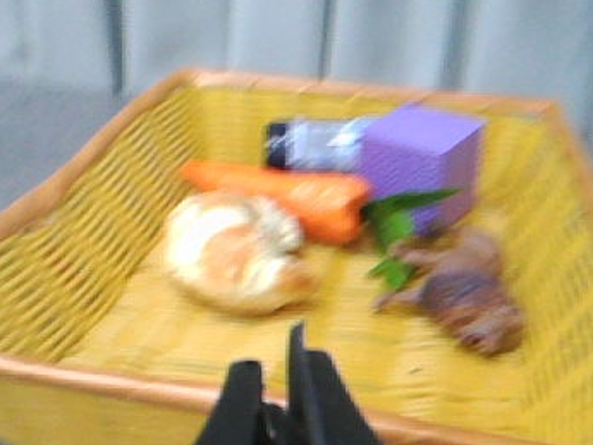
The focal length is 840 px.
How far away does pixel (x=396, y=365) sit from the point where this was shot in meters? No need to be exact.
0.42
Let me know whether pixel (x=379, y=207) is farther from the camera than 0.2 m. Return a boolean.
True
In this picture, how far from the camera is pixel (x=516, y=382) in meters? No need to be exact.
0.41
